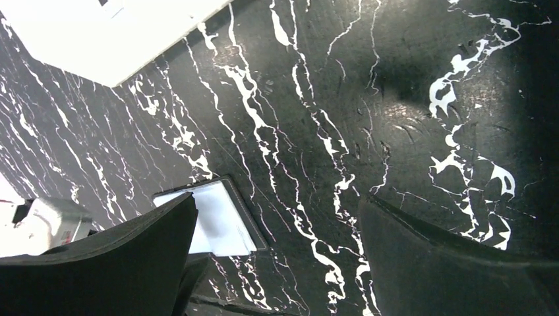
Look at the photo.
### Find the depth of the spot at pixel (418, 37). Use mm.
It's 182 millimetres away.

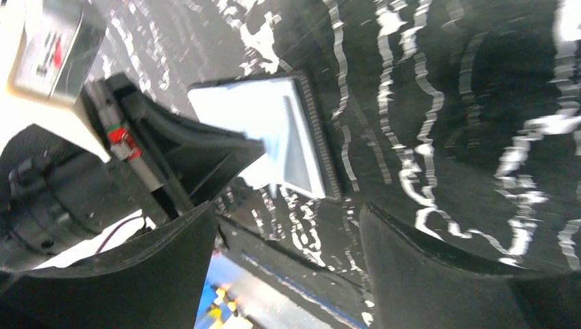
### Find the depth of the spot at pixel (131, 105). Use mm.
It's 158 millimetres away.

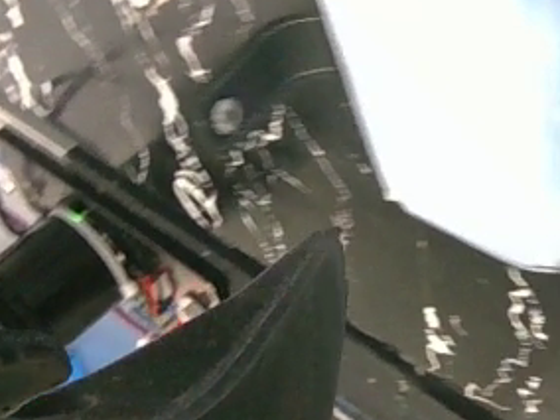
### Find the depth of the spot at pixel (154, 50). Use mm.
It's 328 millimetres away.

